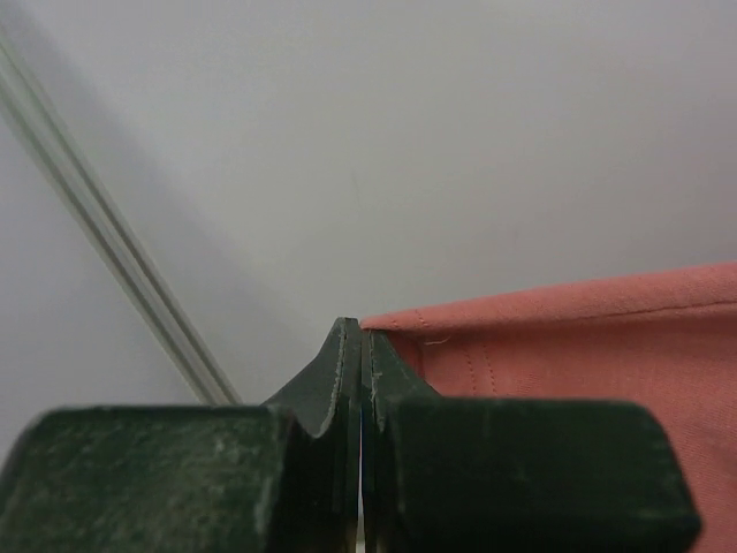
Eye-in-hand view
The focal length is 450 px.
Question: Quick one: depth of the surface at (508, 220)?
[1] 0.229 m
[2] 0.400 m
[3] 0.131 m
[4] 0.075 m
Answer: 2

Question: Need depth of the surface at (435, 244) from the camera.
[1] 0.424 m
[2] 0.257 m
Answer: 1

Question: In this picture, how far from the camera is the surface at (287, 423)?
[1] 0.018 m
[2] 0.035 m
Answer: 2

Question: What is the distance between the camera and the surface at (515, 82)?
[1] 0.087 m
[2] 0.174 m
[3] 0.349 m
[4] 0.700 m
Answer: 3

